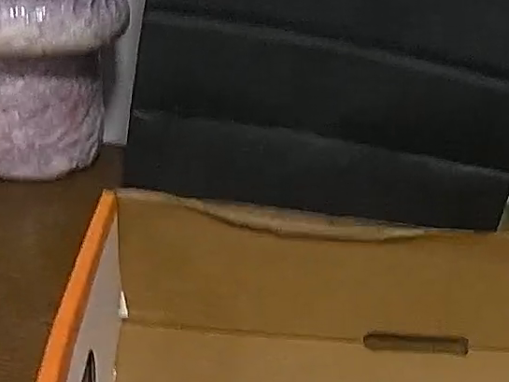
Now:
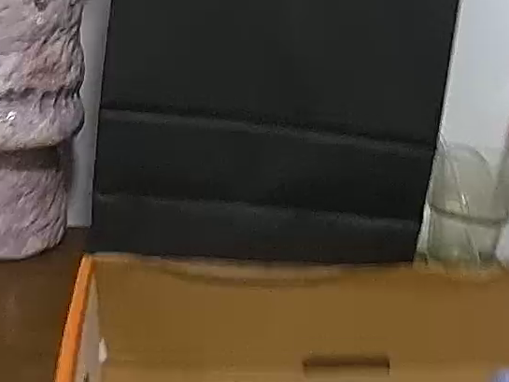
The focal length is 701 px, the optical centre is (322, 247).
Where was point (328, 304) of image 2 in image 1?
[403, 270]
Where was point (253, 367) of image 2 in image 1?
[304, 338]
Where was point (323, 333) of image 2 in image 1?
[393, 305]
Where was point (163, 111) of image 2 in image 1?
[221, 18]
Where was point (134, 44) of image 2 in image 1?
out of view
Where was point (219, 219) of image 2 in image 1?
[279, 149]
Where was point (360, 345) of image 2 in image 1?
[436, 321]
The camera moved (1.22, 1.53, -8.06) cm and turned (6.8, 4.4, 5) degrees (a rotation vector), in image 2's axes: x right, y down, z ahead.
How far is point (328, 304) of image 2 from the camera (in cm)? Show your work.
Match in image 1: (403, 270)
Lens distortion: small
With the camera's turn undone = (403, 270) rotated by (-6.8, -4.4, -5) degrees = (355, 349)
Parallax in y = 349 - 304 = 45 px
Pixels from centre = 349 - 247 = 102 px
Depth = (focal length × move down - pixels from centre × move ahead) / parallax = (701 × 1.53 - 102 × (-8.06)) / 45 = (1072.53 - (-822.12)) / 45 = 1894.65 / 45 = 42.1 cm
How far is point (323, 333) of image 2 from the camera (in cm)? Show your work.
Match in image 1: (393, 305)
Lens distortion: small
With the camera's turn undone = (393, 305) rotated by (-6.8, -4.4, -5) degrees = (348, 385)
Parallax in y = 385 - 333 = 52 px
Pixels from centre = 385 - 247 = 138 px
Depth = (focal length × move down - pixels from centre × move ahead) / parallax = (701 × 1.53 - 138 × (-8.06)) / 52 = (1072.53 - (-1112.28)) / 52 = 2184.81 / 52 = 42.0 cm
